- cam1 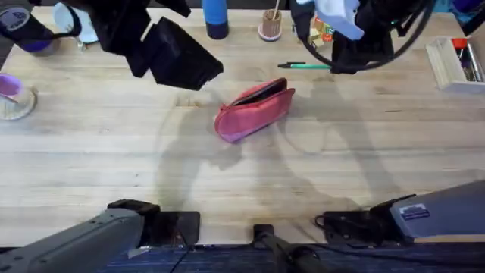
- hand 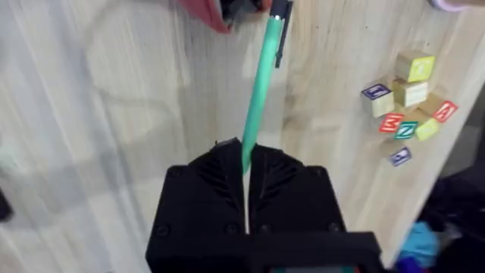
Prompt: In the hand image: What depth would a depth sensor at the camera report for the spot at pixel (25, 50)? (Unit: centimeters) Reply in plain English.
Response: Seen from the camera, the spot at pixel (25, 50) lies at a depth of 28.7 cm.

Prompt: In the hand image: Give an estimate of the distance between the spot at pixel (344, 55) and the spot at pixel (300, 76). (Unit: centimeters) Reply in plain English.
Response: The segment joining the spot at pixel (344, 55) and the spot at pixel (300, 76) has a length of 6.1 cm.

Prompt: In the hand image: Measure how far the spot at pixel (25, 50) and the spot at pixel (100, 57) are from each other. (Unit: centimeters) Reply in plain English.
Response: Going straight from the spot at pixel (25, 50) to the spot at pixel (100, 57) covers 7.1 cm.

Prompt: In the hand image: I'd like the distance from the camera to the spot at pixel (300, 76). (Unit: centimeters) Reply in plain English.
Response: The camera depth at the spot at pixel (300, 76) is 35.8 cm.

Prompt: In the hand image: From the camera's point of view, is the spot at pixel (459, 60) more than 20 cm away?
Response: Yes

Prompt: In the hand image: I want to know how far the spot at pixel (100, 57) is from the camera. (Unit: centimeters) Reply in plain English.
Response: From the lens, the spot at pixel (100, 57) is about 30.3 cm away.

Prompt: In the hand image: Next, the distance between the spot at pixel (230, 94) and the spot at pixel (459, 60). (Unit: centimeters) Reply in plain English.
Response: The Euclidean distance from the spot at pixel (230, 94) to the spot at pixel (459, 60) measures 32.7 cm.

